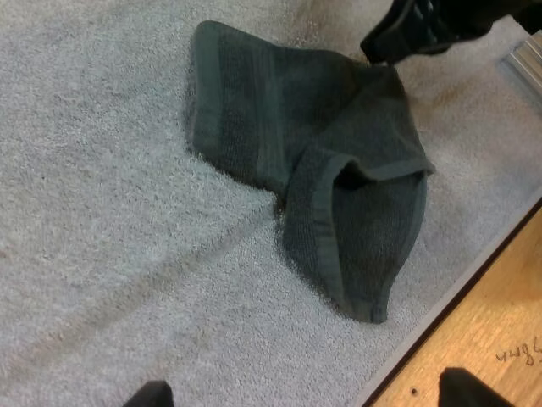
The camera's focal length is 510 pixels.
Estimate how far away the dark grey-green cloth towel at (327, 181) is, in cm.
38.7
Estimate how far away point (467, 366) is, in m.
0.36
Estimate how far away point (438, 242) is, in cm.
39.7
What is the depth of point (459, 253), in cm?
39.9
